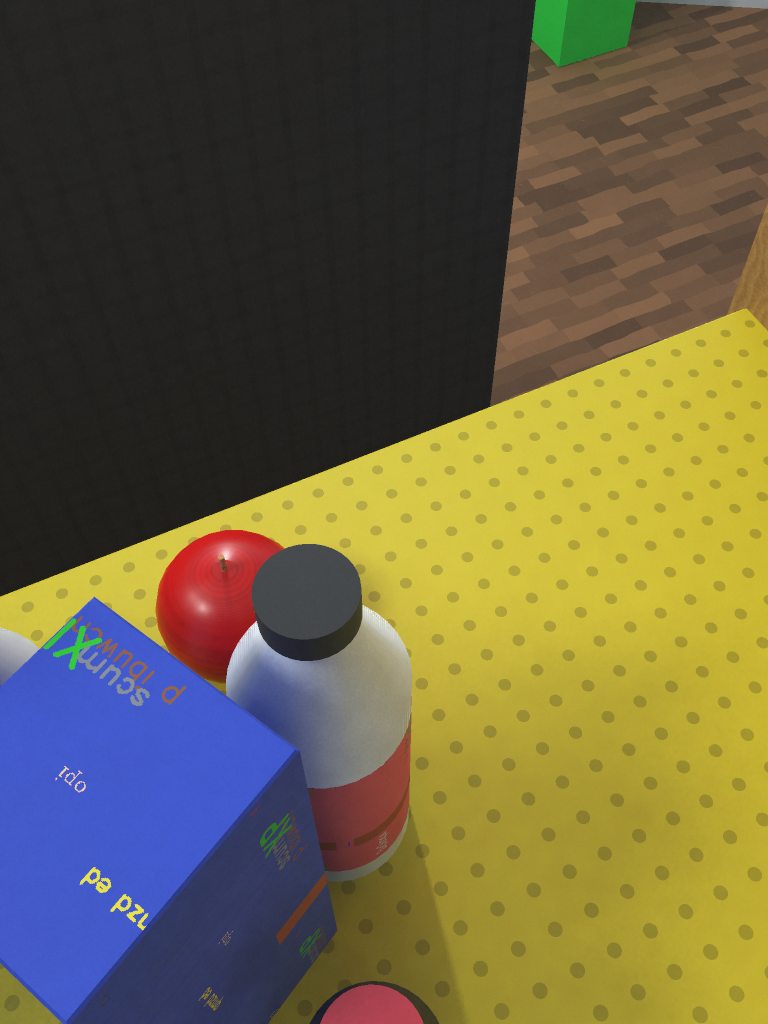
Prompt: At what distance from the camera does the bottle seen at (332, 700) appear?
Response: ~30.3cm.

Prompt: Depth to the point at (628, 767), please.
Response: ~44.7cm.

Prompt: Let me check the distance from the point at (648, 486) to the bottle seen at (332, 700).
Response: ~27.9cm.

Prompt: What depth would a depth sensor at the camera report for the point at (186, 825)?
Response: ~24.2cm.

